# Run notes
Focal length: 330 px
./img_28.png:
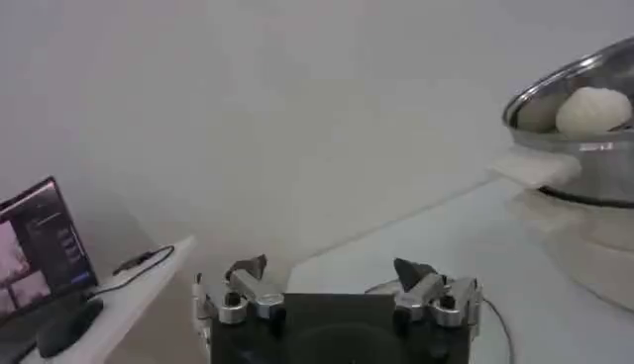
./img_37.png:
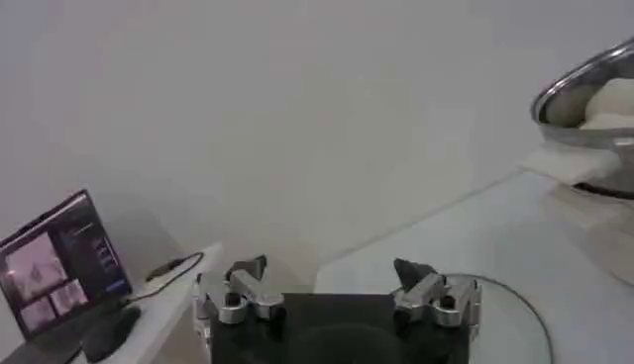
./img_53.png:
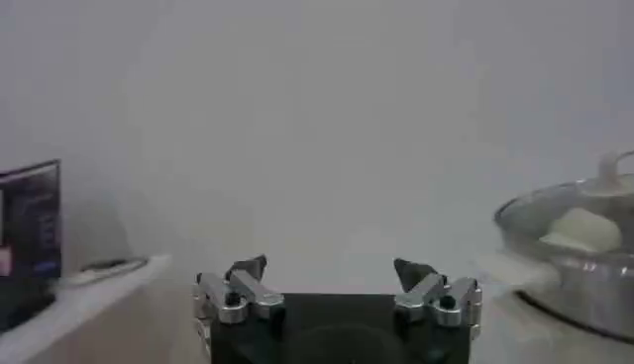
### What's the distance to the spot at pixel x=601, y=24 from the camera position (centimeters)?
58.5

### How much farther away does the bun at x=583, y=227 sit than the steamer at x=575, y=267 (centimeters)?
13.2

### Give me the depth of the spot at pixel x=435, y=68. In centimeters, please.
64.4

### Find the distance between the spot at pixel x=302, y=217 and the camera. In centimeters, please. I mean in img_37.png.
79.1

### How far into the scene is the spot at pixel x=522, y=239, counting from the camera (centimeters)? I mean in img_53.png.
31.7

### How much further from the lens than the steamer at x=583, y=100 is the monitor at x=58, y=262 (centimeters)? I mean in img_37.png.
32.7

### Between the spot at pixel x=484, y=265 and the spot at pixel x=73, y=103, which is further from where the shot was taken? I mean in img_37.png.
spot at pixel x=73, y=103

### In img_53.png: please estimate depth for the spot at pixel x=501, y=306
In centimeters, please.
35.1

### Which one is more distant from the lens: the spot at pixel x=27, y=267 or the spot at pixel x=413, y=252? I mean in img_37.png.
spot at pixel x=27, y=267

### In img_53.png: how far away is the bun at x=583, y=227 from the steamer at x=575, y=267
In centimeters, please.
17.7

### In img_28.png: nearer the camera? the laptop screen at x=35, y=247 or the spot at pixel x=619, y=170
spot at pixel x=619, y=170

